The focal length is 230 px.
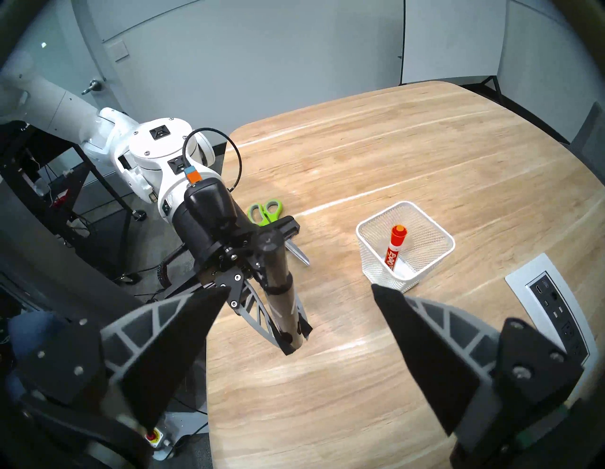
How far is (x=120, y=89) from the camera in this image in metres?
1.447

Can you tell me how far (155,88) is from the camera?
1542 mm

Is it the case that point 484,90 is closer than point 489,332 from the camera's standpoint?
No

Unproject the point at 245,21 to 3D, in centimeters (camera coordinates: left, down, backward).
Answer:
(37.3, -145.1, -139.1)

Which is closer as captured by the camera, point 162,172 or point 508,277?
point 162,172

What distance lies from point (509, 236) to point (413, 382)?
32.1 centimetres

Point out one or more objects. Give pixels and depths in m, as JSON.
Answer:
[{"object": "green-handled scissors", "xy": [267, 213], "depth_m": 0.478}, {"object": "pen holder", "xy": [406, 206], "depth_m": 0.314}, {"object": "orange-capped marker", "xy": [396, 245], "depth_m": 0.291}]

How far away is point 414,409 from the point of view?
0.812 ft

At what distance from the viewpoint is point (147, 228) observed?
64.14 inches

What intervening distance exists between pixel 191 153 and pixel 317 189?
1.029 ft

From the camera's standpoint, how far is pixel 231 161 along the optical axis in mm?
654

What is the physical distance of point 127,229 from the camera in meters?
1.488

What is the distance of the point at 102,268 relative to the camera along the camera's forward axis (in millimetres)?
1247

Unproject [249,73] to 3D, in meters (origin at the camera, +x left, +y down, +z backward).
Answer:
(0.383, -1.202, -1.668)

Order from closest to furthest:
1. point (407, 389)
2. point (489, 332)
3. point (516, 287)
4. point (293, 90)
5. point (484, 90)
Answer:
1. point (489, 332)
2. point (407, 389)
3. point (516, 287)
4. point (293, 90)
5. point (484, 90)

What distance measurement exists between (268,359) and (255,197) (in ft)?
1.143

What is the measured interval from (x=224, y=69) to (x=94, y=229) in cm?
154.4

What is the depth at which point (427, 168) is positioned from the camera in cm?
51.0
